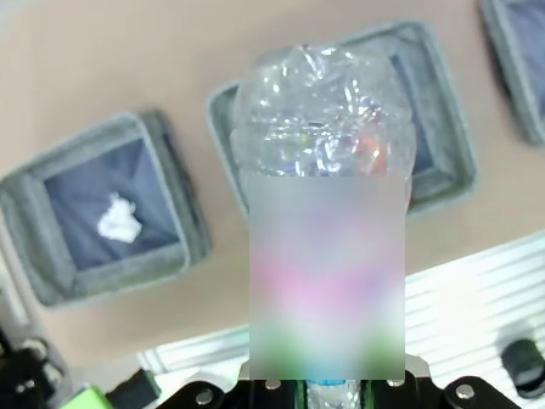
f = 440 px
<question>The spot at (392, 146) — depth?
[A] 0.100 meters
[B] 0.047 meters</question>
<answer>A</answer>
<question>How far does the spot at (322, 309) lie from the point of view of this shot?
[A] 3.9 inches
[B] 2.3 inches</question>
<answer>A</answer>
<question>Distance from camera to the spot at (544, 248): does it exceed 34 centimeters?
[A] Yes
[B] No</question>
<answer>A</answer>
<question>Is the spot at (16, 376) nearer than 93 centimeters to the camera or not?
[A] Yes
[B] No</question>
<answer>B</answer>
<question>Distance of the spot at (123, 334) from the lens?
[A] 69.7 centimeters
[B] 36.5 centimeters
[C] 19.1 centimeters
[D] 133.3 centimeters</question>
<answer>A</answer>
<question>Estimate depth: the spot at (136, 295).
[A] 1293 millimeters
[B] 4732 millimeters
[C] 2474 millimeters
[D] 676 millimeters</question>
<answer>D</answer>
